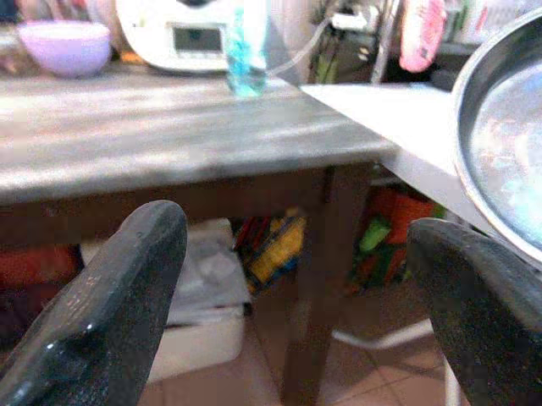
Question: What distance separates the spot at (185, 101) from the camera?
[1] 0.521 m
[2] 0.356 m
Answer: 1

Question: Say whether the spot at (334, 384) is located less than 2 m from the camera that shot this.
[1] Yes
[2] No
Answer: 1

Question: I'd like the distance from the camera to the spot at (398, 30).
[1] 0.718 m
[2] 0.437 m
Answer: 1

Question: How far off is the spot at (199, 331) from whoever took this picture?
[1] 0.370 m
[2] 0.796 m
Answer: 2

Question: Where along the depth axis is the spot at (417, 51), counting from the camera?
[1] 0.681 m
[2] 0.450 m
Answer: 1

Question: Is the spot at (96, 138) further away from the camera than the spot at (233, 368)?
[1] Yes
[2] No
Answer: 2

